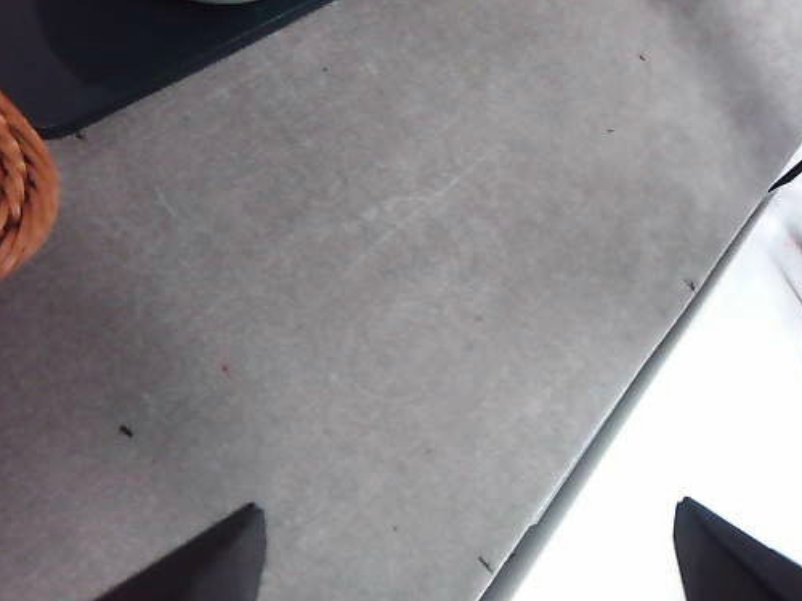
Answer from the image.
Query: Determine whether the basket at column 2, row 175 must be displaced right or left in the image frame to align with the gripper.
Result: Right.
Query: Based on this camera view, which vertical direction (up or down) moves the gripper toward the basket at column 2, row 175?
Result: Up.
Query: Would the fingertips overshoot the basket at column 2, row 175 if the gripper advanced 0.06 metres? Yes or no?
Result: No.
